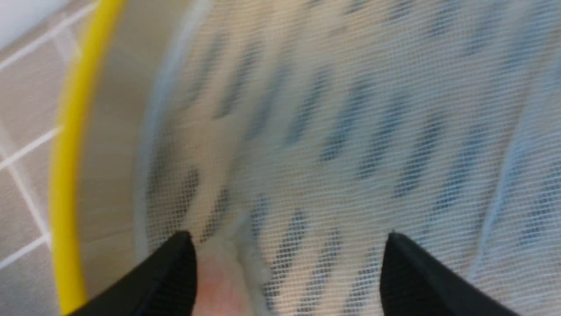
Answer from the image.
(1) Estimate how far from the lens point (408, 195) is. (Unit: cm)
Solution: 13.1 centimeters.
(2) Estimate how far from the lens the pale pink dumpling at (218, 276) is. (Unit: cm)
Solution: 13.9 centimeters.
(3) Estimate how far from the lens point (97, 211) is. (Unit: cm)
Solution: 12.5 centimeters.
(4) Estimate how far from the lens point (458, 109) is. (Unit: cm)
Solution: 13.0 centimeters.
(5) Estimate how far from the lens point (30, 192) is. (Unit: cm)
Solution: 16.2 centimeters.
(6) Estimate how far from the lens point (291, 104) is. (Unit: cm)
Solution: 13.6 centimeters.
